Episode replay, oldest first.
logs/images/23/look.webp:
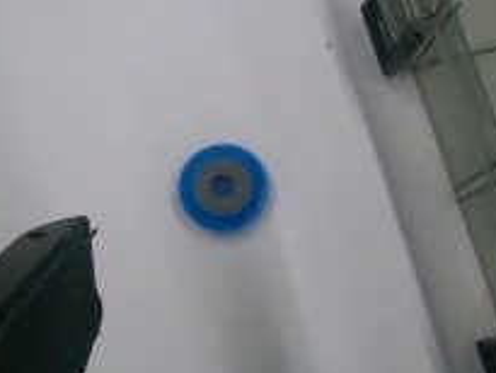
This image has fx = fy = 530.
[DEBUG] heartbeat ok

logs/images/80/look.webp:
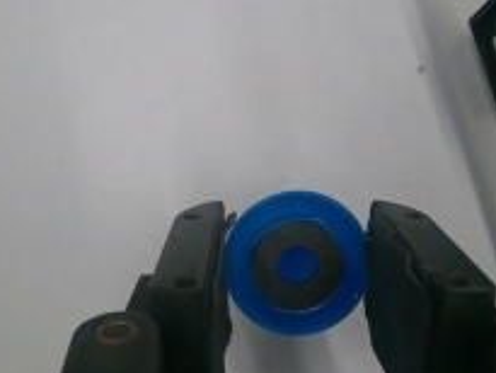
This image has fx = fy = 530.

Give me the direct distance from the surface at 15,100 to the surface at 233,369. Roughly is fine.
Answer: 4 inches
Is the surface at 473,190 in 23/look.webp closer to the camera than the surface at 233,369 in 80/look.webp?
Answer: no
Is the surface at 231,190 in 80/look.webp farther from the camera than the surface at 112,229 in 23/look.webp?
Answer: no
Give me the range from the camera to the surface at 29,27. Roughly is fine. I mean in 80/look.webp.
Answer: 6 inches
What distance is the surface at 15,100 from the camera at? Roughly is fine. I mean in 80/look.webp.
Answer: 6 inches
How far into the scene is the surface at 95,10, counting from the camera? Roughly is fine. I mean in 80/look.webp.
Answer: 6 inches
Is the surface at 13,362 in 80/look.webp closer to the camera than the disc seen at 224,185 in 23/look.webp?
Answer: yes
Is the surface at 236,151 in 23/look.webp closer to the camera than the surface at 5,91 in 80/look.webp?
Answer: no
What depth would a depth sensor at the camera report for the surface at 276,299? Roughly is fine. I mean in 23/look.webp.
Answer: 7 inches
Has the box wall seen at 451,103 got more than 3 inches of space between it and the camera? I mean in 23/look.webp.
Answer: yes
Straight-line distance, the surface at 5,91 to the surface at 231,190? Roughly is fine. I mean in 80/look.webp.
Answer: 3 inches
